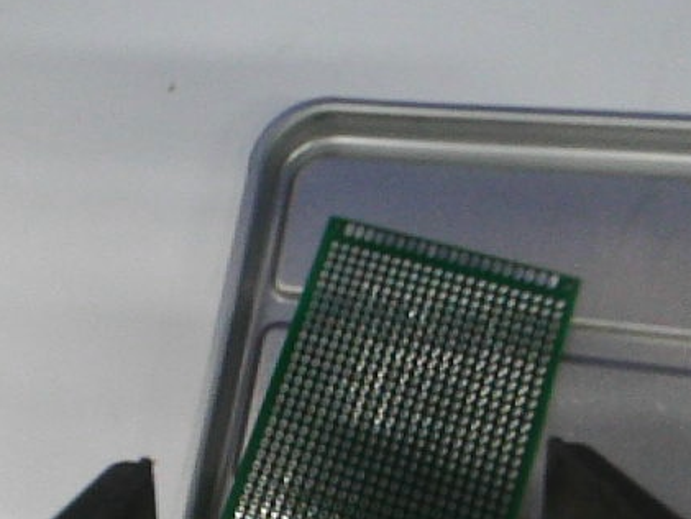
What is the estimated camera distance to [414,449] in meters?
0.17

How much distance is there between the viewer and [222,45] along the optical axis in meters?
0.22

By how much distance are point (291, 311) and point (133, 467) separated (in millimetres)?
84

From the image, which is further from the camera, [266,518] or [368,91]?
[368,91]

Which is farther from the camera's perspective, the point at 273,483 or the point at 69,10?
the point at 69,10

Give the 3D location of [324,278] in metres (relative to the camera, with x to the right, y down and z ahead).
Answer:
(-0.005, 0.004, 0.189)

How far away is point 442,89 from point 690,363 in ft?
0.29

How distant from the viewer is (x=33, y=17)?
0.23 metres

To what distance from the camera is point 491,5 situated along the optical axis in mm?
213

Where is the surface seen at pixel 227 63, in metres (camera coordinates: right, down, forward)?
(-0.032, -0.053, 0.220)

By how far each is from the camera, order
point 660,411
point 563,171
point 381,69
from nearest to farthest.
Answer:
point 660,411 < point 563,171 < point 381,69

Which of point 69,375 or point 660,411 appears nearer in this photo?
point 660,411

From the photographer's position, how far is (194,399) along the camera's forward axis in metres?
0.19

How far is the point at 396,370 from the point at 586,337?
0.137 feet

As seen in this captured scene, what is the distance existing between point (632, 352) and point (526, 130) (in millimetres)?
56

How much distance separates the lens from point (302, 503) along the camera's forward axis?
172mm

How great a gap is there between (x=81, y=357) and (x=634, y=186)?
0.14 m

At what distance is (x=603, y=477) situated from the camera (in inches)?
3.94

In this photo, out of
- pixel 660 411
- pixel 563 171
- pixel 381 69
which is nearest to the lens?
pixel 660 411

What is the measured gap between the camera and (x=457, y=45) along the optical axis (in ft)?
0.69

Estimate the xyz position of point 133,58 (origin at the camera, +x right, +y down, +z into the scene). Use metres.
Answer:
(-0.058, -0.055, 0.225)

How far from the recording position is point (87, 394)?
192 millimetres

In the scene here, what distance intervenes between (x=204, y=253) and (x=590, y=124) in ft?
0.32
